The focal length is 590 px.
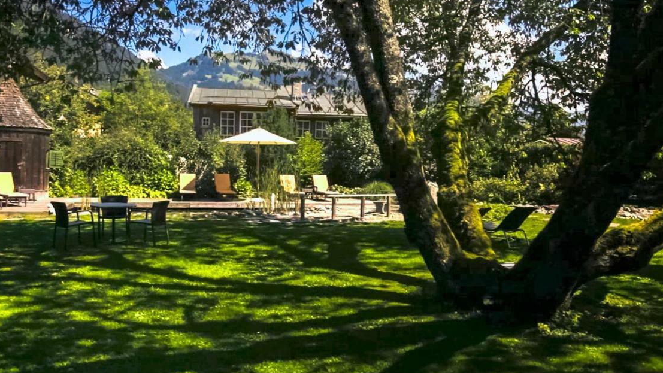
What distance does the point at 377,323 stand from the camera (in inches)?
213

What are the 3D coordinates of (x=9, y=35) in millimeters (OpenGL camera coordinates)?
(-4134, 1937, -7440)

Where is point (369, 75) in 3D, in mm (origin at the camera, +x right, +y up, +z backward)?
(360, 1051, -5577)

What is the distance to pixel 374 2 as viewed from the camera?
19.4 feet

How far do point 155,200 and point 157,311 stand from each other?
41.7 ft

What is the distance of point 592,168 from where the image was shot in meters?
4.57

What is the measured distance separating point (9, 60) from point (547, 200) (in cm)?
1545

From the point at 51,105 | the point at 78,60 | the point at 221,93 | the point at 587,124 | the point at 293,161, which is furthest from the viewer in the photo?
the point at 221,93

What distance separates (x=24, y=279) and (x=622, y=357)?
6.32m

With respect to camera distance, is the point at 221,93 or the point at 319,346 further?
the point at 221,93

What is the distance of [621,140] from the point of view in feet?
14.5

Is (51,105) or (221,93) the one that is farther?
(221,93)

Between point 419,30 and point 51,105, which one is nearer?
point 419,30

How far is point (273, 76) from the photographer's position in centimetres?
914

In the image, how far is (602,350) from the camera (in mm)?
4861

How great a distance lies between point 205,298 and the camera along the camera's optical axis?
627 centimetres

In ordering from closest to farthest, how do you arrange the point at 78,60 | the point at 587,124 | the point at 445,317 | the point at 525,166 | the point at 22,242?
the point at 587,124 < the point at 445,317 < the point at 78,60 < the point at 22,242 < the point at 525,166

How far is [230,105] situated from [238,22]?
69.1ft

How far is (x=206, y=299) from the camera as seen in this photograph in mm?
6220

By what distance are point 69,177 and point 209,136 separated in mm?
4818

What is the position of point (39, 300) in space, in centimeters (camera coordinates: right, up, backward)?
(-298, -116, -595)

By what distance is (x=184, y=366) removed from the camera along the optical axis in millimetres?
4232

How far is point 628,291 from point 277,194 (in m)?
9.93
